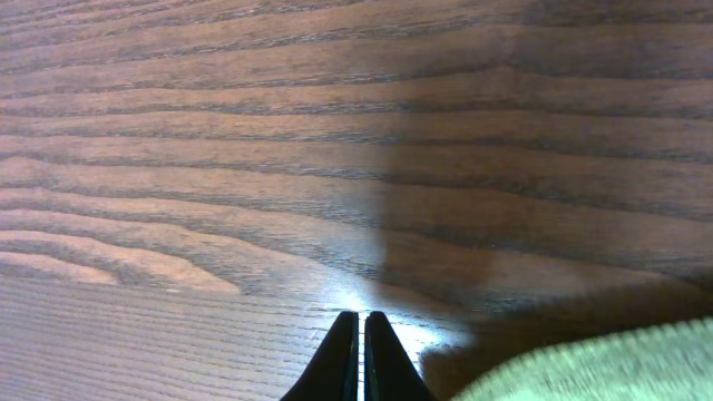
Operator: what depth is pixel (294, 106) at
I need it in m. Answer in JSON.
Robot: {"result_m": 0.115}
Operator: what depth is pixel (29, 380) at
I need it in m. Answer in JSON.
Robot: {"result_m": 0.176}
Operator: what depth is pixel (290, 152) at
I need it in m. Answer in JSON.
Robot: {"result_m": 0.118}
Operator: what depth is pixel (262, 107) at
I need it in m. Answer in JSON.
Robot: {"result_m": 0.119}
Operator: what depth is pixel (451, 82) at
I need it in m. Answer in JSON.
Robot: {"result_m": 0.100}
